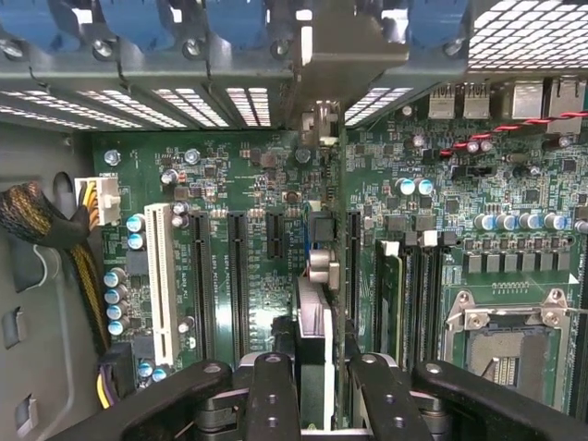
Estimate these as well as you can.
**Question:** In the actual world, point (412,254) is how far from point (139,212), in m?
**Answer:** 0.148 m

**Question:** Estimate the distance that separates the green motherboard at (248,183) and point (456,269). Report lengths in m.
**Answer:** 0.127 m

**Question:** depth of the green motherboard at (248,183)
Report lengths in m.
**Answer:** 0.196 m

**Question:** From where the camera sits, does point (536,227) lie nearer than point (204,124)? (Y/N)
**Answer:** N

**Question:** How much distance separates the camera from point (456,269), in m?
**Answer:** 0.207 m

